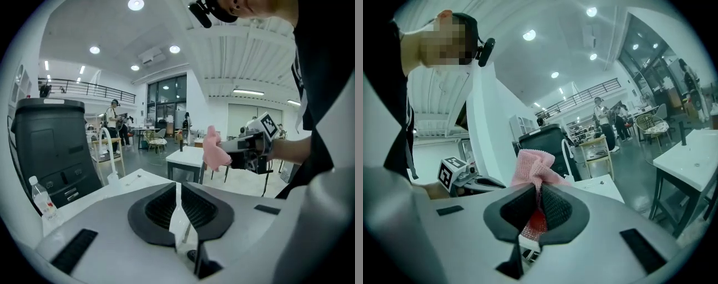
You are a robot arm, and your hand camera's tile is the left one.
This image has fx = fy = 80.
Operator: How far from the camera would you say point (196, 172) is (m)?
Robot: About 0.870 m.
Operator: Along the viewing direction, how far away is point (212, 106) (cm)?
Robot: About 473.4 cm.
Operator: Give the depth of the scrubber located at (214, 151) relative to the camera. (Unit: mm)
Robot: About 171 mm.
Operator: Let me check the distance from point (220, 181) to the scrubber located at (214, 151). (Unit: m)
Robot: About 1.813 m.
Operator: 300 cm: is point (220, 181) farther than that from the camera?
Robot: No.
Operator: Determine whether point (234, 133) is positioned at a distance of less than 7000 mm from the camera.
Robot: Yes.
